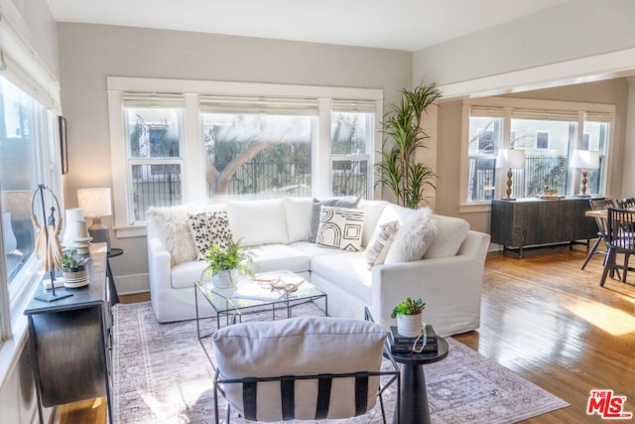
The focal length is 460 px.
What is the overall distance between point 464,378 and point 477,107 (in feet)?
14.4

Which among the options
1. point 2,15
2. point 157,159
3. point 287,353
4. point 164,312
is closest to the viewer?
point 287,353

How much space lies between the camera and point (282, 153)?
17.6ft

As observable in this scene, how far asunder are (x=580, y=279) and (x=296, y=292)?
363cm

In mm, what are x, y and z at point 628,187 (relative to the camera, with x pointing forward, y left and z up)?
(7523, -5052, 403)

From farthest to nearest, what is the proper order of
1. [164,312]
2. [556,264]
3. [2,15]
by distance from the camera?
[556,264] > [164,312] > [2,15]

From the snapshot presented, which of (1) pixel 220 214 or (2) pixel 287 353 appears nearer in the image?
(2) pixel 287 353

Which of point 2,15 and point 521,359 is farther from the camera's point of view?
point 521,359

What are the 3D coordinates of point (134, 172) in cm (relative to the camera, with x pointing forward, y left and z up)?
(470, 186, 40)

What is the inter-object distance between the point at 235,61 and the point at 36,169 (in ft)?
7.86

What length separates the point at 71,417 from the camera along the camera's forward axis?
8.24 ft

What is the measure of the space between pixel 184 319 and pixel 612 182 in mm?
7097

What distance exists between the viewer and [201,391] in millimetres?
2729

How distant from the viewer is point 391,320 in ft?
10.7

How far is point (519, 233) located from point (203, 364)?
469 cm

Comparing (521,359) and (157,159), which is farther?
(157,159)

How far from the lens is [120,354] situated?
3234 millimetres

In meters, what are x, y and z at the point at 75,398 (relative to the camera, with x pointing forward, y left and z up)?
(2.22, 1.16, -0.89)

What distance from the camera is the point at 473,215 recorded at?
254 inches

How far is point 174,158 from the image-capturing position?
4.83 m

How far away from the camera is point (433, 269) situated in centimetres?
335

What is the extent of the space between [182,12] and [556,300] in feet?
14.2

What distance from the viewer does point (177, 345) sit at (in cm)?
339
